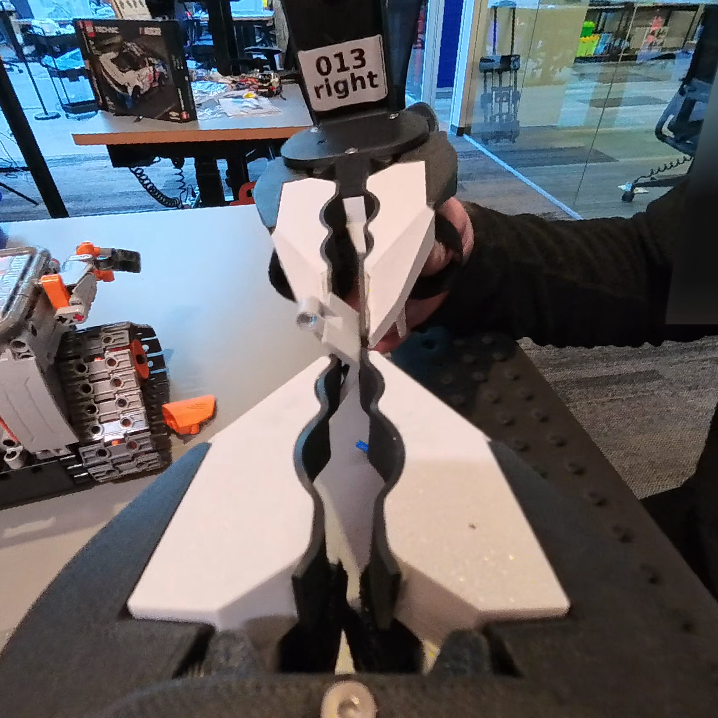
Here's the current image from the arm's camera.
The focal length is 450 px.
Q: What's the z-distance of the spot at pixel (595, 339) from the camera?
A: 39.5 cm
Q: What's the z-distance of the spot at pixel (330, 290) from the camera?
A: 15.1 cm
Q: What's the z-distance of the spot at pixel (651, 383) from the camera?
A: 152.3 cm
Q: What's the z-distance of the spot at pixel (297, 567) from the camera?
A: 6.6 cm
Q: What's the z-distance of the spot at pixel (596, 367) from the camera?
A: 159.1 cm
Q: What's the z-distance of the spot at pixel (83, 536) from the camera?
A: 23.9 cm
